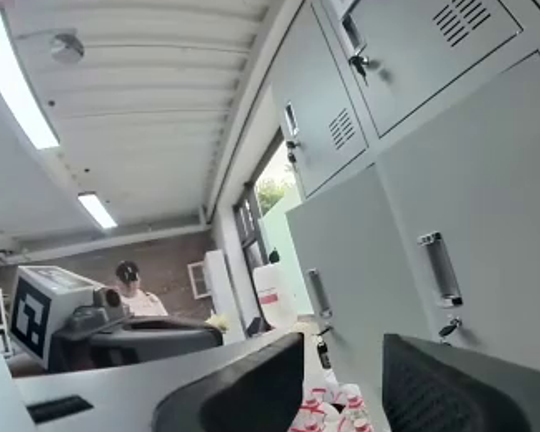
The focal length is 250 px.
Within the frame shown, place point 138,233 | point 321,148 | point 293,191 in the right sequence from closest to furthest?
1. point 321,148
2. point 293,191
3. point 138,233

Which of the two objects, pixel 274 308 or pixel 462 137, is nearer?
pixel 462 137

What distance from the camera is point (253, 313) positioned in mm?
4162

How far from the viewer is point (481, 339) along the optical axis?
0.781 ft

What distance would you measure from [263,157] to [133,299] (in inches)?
79.68

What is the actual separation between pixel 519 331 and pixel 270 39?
6.359ft

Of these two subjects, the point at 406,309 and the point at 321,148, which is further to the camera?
the point at 321,148

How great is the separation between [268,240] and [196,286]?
7.907ft

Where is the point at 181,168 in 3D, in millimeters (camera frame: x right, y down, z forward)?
(-1245, -650, 3563)

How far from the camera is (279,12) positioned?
1.338 meters

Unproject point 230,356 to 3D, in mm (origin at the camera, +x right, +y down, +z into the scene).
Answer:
(-14, 43, 75)

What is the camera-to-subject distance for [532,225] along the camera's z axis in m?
0.173

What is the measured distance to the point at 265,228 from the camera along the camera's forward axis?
11.258ft

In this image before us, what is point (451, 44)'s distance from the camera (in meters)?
0.230

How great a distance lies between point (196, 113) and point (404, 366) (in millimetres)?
2803

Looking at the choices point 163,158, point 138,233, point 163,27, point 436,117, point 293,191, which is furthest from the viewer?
point 138,233

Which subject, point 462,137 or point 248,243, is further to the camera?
point 248,243

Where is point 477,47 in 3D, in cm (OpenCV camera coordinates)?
(23.6, -21.0, 19.8)

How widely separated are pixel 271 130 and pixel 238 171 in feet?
3.178

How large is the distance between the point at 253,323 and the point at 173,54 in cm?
313.3

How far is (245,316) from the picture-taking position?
411.0cm

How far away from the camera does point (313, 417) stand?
3.460ft

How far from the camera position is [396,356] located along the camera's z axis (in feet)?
0.283
